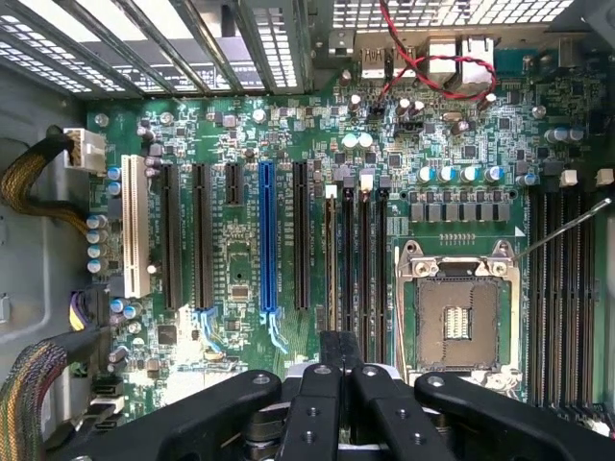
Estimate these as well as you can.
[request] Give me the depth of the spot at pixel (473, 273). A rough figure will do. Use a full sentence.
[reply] The camera is separated from the spot at pixel (473, 273) by 9 inches.
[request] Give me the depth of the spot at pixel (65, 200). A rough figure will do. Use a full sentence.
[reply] The camera is separated from the spot at pixel (65, 200) by 9 inches.
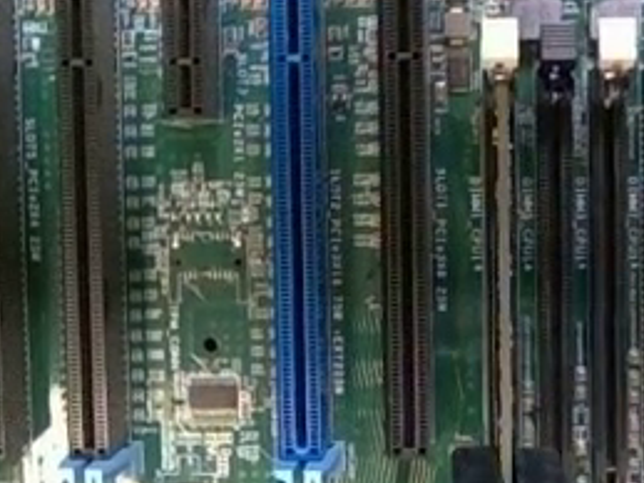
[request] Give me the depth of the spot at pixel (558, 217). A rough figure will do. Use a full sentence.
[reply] The camera is separated from the spot at pixel (558, 217) by 7 inches.
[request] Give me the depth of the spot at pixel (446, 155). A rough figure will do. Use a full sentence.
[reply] The camera is separated from the spot at pixel (446, 155) by 7 inches.
